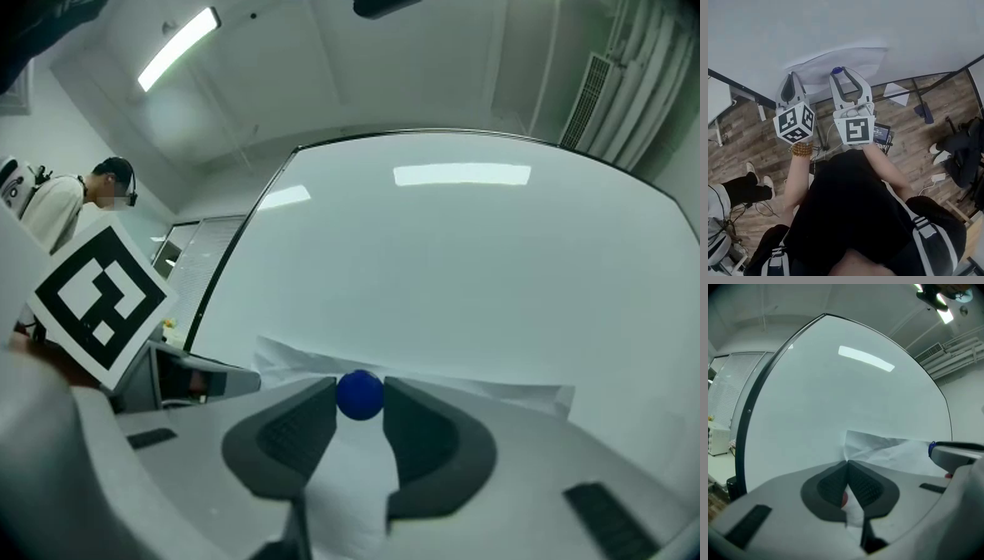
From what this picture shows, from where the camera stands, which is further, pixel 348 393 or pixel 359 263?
pixel 359 263

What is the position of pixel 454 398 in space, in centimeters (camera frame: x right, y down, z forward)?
(4.3, 5.0, 6.5)

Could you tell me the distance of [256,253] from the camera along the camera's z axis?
253 millimetres

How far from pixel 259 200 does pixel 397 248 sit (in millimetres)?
273

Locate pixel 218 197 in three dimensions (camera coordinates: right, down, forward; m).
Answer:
(-1.493, -0.924, 1.814)

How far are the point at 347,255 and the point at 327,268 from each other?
0.080ft

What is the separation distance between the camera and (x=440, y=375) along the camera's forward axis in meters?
0.126

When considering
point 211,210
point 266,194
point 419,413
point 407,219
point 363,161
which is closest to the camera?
point 419,413

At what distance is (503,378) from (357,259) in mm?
172

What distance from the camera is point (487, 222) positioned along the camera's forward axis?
170mm

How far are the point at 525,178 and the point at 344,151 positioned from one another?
296 millimetres

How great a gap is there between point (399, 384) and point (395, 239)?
0.147 m

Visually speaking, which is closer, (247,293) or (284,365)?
(284,365)

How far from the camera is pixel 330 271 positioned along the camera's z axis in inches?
7.89

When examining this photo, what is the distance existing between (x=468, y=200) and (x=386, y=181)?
110 millimetres

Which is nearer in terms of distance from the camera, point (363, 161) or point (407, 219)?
point (407, 219)

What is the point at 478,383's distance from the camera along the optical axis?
11.4 centimetres

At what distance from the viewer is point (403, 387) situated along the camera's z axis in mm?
83

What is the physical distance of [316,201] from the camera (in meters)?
0.263

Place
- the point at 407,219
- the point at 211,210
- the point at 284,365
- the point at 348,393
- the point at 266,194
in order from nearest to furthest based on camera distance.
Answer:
the point at 348,393
the point at 284,365
the point at 407,219
the point at 266,194
the point at 211,210

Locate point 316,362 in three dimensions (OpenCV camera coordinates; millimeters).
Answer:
(-30, 73, 160)

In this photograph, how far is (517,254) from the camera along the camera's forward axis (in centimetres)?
14.5

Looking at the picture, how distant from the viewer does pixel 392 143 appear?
0.284 metres
